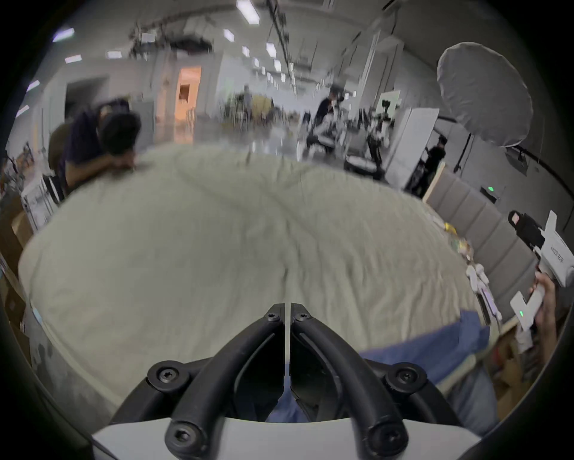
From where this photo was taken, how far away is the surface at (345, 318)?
25.5 centimetres
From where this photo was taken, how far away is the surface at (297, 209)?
48.5 centimetres
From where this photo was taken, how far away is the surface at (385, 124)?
203.0 centimetres
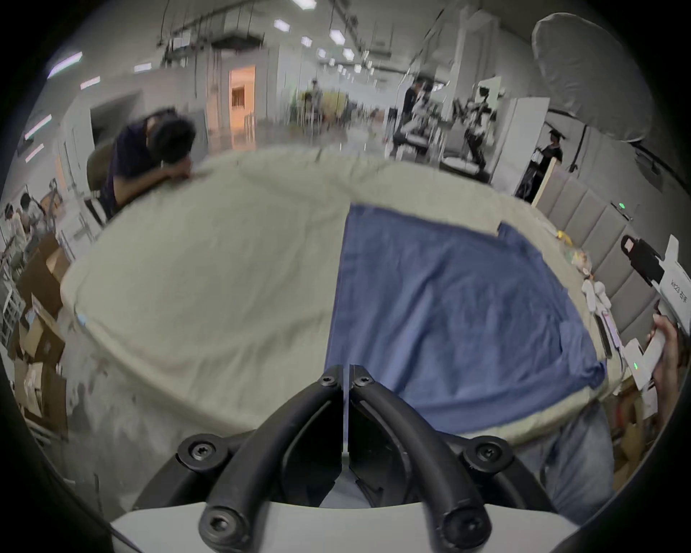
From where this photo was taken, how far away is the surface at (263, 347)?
22.8 centimetres
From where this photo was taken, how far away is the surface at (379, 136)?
454.0 centimetres
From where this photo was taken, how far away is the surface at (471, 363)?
23.8 centimetres
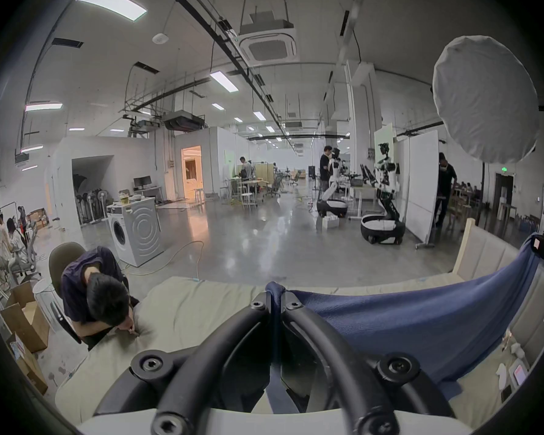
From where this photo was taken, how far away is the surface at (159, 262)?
205.7 centimetres
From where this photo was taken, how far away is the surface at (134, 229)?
179.8 centimetres
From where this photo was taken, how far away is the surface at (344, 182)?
368.2 centimetres
